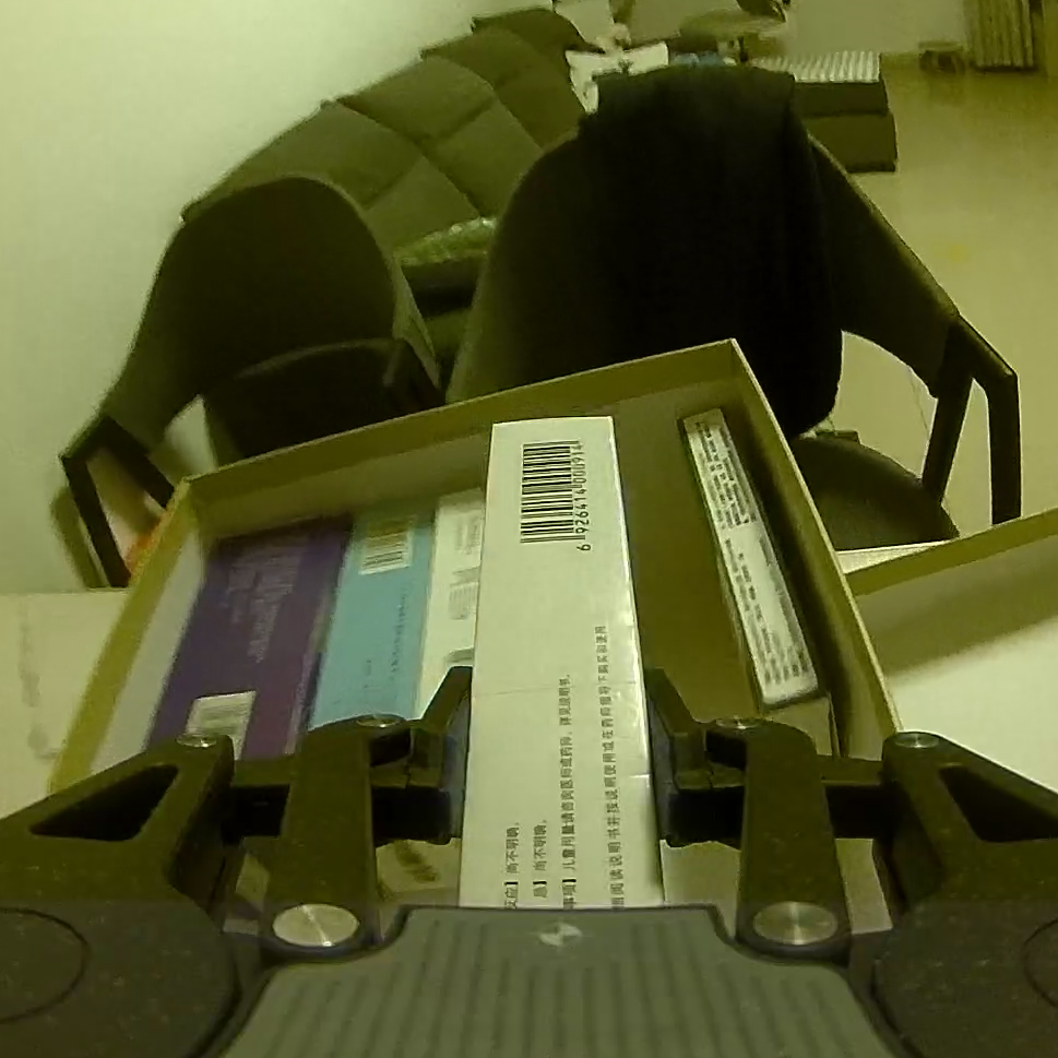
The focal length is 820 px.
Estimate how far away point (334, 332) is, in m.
1.026
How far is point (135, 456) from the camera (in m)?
1.053
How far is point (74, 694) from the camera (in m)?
0.415
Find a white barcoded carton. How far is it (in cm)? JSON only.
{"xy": [557, 614], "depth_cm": 12.8}
